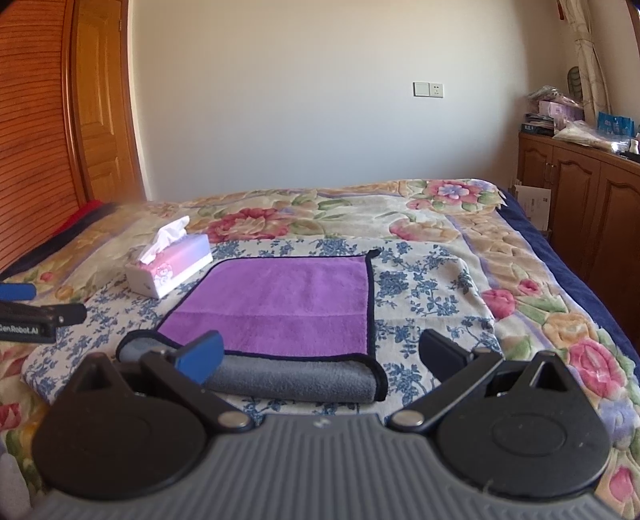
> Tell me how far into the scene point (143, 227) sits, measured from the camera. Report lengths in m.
0.846 metres, roughly.
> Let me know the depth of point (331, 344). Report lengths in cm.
It's roughly 32.4 centimetres from the lens.
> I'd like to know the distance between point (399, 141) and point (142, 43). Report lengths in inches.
Just about 75.7 inches.
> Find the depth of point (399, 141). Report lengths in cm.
About 156.1 centimetres from the camera.
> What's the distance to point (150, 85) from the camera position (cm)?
Somewhere near 152.3 centimetres.
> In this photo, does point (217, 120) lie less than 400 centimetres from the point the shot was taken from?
yep
